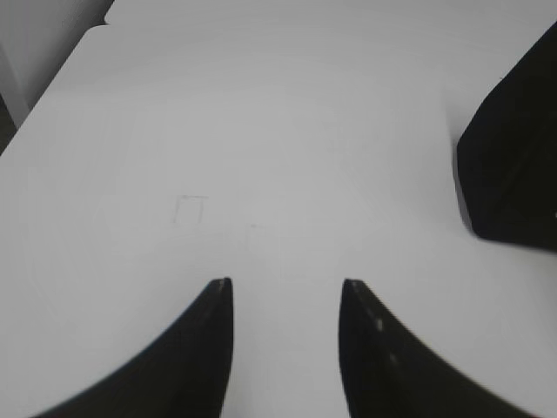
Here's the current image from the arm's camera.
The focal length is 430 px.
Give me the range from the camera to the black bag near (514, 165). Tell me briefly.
31.3 centimeters from the camera.

